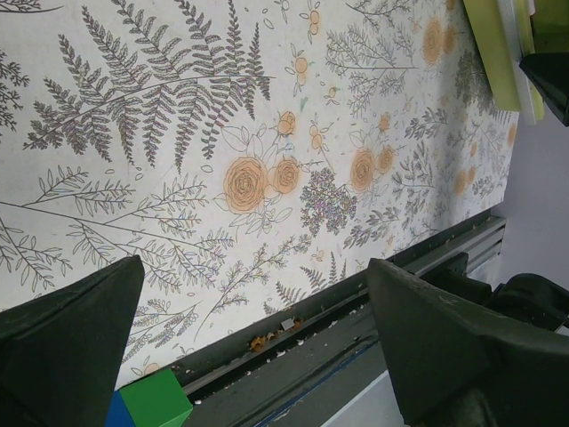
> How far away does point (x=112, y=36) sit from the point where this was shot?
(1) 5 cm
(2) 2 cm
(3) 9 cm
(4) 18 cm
4
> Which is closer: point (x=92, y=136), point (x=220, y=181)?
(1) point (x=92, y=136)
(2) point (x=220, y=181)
1
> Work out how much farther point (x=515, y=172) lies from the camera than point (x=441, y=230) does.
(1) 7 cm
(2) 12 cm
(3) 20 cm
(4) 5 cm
3
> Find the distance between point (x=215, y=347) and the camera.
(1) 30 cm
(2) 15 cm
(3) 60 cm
1
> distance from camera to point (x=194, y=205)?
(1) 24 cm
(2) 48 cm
1
